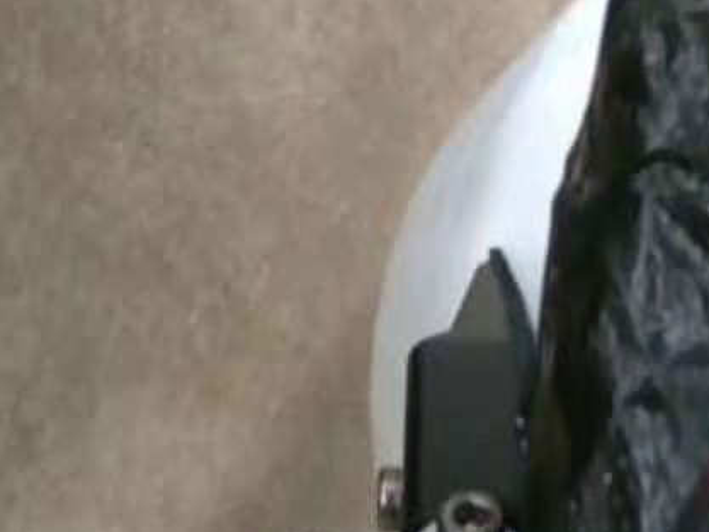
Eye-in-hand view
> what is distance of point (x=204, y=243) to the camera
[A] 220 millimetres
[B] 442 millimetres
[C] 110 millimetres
B
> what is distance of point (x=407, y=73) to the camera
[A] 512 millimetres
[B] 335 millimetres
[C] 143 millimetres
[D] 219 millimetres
A
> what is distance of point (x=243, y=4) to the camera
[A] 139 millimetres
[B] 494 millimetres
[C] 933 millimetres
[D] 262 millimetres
B
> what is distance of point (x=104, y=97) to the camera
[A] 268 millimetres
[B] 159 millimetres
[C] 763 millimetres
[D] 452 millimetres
D
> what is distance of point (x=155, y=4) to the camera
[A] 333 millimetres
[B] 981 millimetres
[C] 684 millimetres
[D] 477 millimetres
D
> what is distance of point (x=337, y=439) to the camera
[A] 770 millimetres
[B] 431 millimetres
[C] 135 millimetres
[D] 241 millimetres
B
